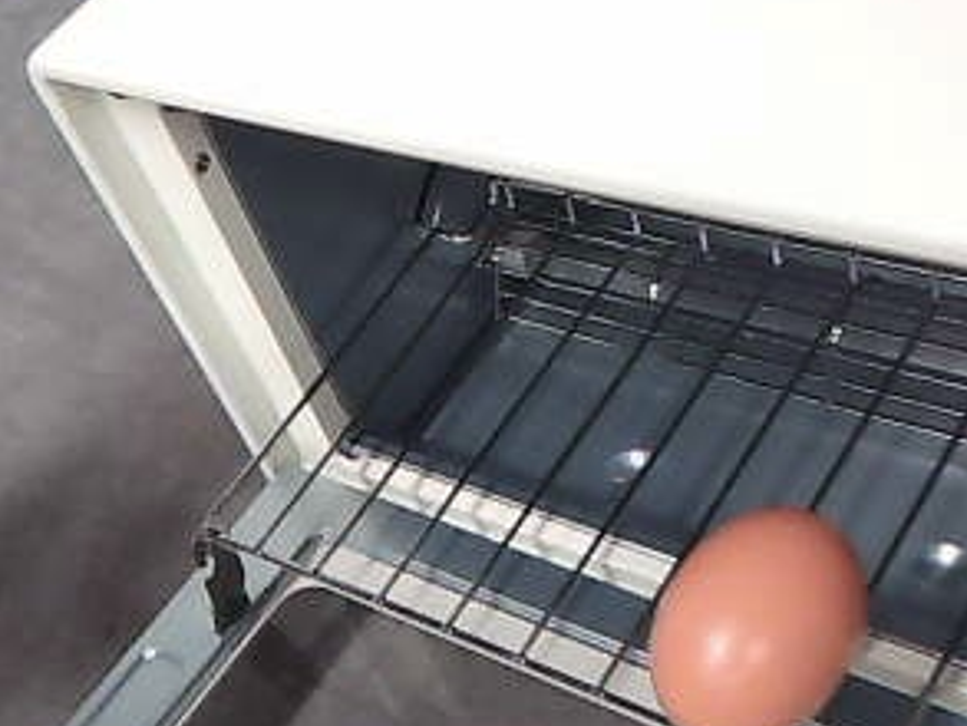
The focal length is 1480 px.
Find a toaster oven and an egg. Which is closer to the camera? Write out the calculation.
Toaster oven: pixel (615, 150), depth ≈ 28.0 cm
Egg: pixel (764, 612), depth ≈ 34.2 cm
Comparison: 28.0 < 34.2
Closer: toaster oven
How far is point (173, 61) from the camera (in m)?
0.35
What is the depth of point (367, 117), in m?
0.31
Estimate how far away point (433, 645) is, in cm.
48.4
